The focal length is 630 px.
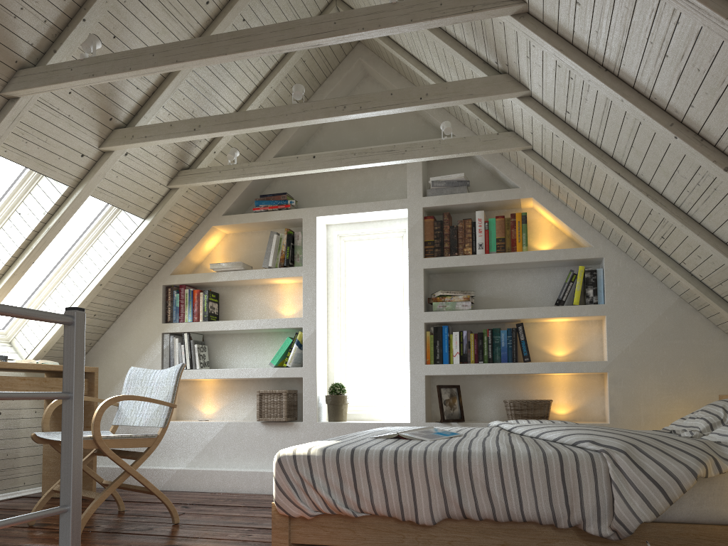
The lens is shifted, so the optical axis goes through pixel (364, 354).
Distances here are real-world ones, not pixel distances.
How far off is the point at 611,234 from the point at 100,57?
2619 mm

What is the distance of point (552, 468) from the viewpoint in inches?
70.0

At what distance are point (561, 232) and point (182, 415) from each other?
2831 millimetres

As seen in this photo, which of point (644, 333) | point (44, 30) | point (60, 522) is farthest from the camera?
point (644, 333)

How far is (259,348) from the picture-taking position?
170 inches

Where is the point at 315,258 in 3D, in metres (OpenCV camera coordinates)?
(-0.31, -0.62, 4.03)

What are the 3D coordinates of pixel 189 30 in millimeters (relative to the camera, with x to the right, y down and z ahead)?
(-845, -1566, 3028)

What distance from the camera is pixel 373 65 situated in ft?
13.1

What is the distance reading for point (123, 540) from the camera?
2710 mm

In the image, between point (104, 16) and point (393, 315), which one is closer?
point (104, 16)

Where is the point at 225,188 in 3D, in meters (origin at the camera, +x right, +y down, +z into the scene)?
(-0.92, -1.11, 4.18)

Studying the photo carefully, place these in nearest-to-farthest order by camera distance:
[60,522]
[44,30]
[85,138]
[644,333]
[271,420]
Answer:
[60,522] → [44,30] → [85,138] → [644,333] → [271,420]

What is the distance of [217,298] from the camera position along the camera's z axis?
14.3ft

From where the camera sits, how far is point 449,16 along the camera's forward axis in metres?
2.08

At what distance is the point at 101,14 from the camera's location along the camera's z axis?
8.53 ft

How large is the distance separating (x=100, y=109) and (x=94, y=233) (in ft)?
3.47

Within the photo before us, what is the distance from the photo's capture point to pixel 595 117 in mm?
2342

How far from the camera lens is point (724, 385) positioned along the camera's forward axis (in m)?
3.34

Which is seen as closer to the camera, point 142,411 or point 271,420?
point 142,411

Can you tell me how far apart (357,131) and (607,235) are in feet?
5.85

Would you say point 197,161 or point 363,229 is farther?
point 363,229

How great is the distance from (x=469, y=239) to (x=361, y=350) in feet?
3.47

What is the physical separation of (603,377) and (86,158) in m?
3.09
